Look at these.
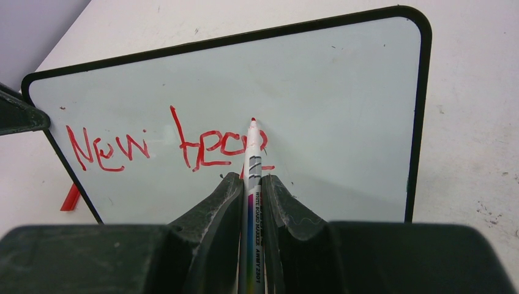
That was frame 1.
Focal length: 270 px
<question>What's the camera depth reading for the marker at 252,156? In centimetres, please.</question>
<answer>Along the camera's viewing axis, the marker at 252,156 is 15.5 cm out.</answer>
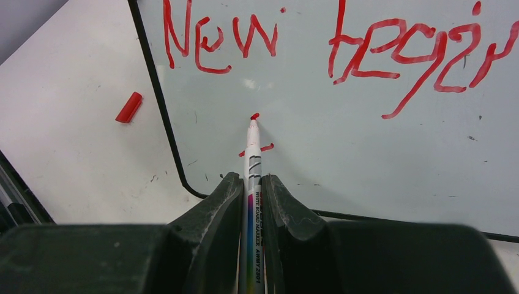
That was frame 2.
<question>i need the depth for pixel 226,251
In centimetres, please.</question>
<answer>The camera is separated from pixel 226,251 by 7.0 cm.</answer>
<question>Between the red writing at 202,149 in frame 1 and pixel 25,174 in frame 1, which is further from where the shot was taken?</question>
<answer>Checking pixel 25,174 in frame 1 against the red writing at 202,149 in frame 1, the farther from the camera turns out to be pixel 25,174 in frame 1.</answer>
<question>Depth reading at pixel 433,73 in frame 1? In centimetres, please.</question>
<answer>The camera is separated from pixel 433,73 in frame 1 by 32.8 cm.</answer>
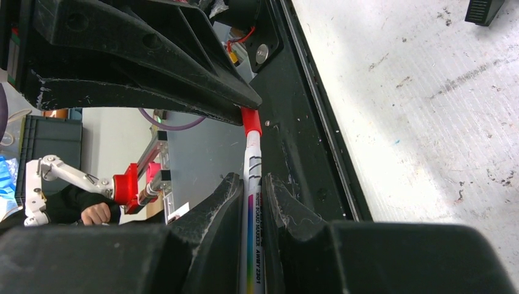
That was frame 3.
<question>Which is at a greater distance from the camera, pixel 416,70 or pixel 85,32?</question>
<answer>Of the pair pixel 416,70 and pixel 85,32, the one farther out is pixel 416,70.</answer>
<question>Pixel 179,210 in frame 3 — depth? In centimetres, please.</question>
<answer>From the lens, pixel 179,210 in frame 3 is about 65.7 cm away.</answer>
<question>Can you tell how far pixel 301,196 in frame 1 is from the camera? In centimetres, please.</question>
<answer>The photo places pixel 301,196 in frame 1 at a depth of 22.5 cm.</answer>
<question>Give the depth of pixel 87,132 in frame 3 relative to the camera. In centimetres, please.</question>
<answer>The camera's distance to pixel 87,132 in frame 3 comes out to 216.0 cm.</answer>
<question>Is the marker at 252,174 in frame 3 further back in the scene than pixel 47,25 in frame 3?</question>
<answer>yes</answer>
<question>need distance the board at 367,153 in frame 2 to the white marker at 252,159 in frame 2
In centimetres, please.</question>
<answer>Between the board at 367,153 in frame 2 and the white marker at 252,159 in frame 2, the distance is 8.1 cm.</answer>
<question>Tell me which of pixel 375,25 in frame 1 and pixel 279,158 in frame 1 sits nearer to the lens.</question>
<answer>Of pixel 375,25 in frame 1 and pixel 279,158 in frame 1, nearest the camera position is pixel 375,25 in frame 1.</answer>
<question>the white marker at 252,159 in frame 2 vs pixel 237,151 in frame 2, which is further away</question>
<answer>Of the pair the white marker at 252,159 in frame 2 and pixel 237,151 in frame 2, the one farther out is pixel 237,151 in frame 2.</answer>
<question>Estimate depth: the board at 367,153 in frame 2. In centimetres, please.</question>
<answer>The photo places the board at 367,153 in frame 2 at a depth of 17.8 cm.</answer>
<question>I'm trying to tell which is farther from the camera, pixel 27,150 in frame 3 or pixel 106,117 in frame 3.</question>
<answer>Checking pixel 27,150 in frame 3 against pixel 106,117 in frame 3, the farther from the camera turns out to be pixel 106,117 in frame 3.</answer>
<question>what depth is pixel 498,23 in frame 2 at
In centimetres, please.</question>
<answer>Pixel 498,23 in frame 2 appears at a camera distance of 12.5 cm.</answer>
